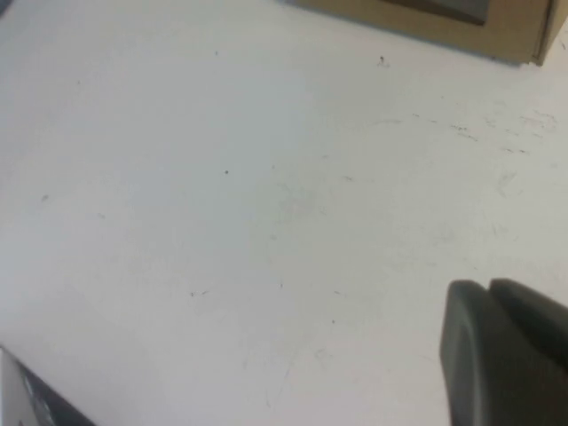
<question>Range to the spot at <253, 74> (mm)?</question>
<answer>575</answer>
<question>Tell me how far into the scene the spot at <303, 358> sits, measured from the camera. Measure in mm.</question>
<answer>417</answer>
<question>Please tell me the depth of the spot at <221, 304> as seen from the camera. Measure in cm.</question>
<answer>45.6</answer>
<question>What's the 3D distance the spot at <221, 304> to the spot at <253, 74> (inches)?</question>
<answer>10.3</answer>
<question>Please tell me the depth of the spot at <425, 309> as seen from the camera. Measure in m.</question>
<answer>0.413</answer>
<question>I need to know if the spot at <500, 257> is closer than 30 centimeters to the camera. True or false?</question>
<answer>false</answer>
